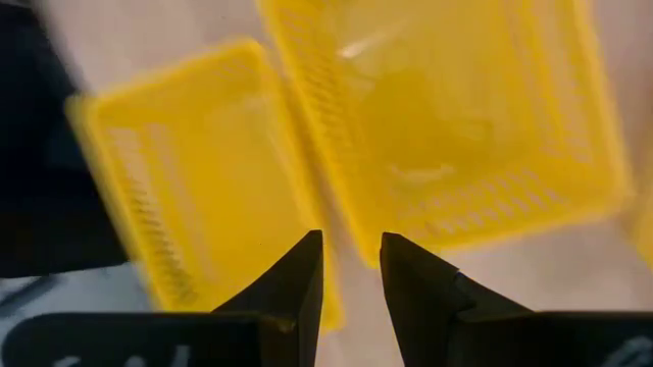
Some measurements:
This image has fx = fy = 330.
the yellow basket at (187, 137) alignment move from the gripper's centerline:
4 in left / 0 in up
remaining end effector advance to the yellow basket at (187, 137):
5 in
